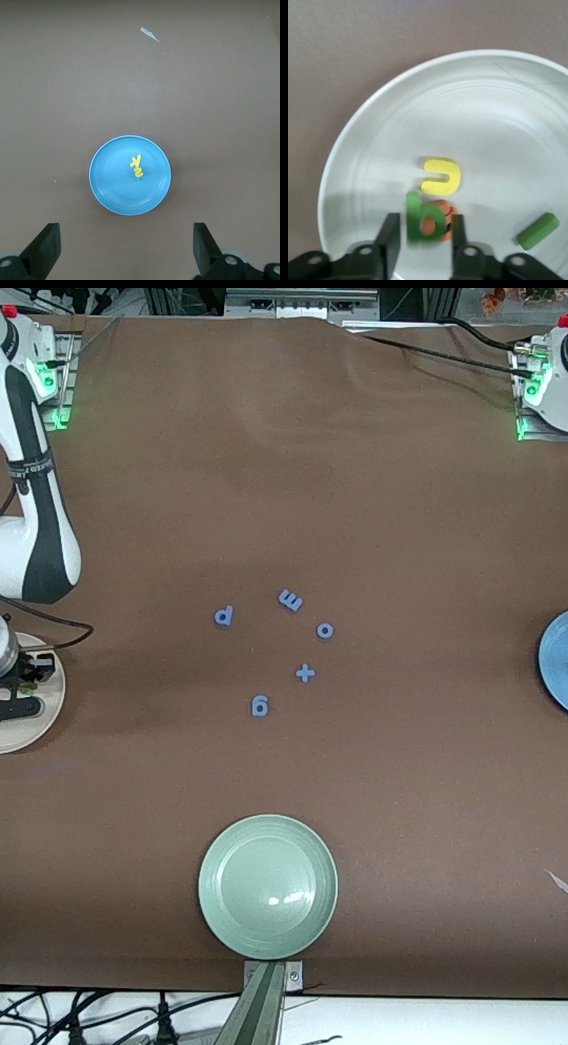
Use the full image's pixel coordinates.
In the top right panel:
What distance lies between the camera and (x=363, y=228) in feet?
0.607

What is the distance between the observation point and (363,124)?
159 mm

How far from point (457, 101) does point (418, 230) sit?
80 mm

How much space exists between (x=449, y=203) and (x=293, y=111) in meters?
0.117

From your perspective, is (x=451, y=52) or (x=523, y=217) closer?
(x=451, y=52)

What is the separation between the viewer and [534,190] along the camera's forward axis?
7.46 inches

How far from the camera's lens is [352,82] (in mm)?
175

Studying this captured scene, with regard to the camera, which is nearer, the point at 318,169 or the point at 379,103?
the point at 379,103

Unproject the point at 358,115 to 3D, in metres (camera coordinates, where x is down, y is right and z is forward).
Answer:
(-0.013, -0.037, 0.152)

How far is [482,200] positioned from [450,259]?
5.0cm

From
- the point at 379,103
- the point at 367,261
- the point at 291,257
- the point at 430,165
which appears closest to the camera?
the point at 367,261

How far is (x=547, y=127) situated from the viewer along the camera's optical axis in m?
0.177

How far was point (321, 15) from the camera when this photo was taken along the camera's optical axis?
16.5cm

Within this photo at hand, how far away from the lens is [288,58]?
0.170 metres

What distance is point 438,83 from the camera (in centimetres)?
16.5

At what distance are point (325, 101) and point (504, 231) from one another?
0.492ft

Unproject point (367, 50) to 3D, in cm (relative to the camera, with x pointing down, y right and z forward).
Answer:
(-5.5, -3.7, 17.0)

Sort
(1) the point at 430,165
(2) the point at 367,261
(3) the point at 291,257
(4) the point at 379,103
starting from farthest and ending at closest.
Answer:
(3) the point at 291,257
(1) the point at 430,165
(4) the point at 379,103
(2) the point at 367,261

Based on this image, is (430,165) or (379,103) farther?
(430,165)

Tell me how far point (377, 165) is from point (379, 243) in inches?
2.33

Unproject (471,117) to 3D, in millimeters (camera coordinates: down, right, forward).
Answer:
(-14, 28, 177)

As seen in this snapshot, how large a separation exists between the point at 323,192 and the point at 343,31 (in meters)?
0.096

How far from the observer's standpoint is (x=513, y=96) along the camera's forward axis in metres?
0.171
